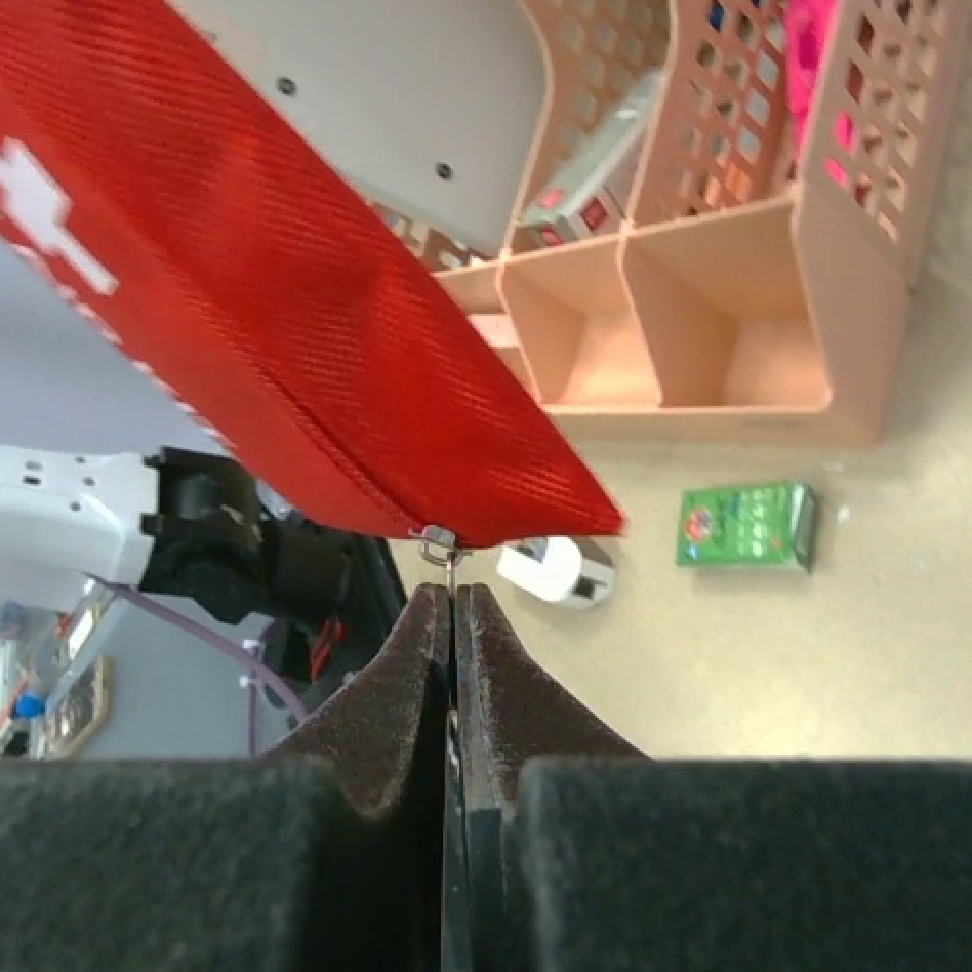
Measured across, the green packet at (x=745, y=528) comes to 3 centimetres.
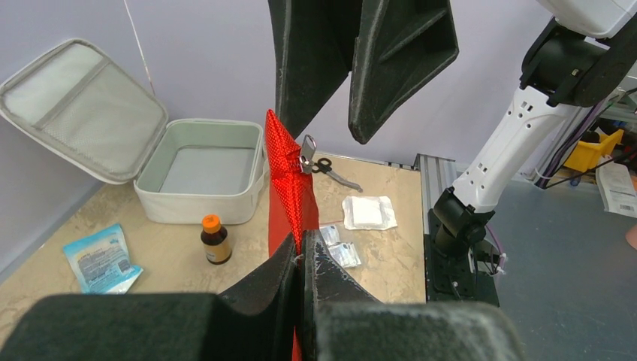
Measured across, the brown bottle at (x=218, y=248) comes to 4 centimetres.
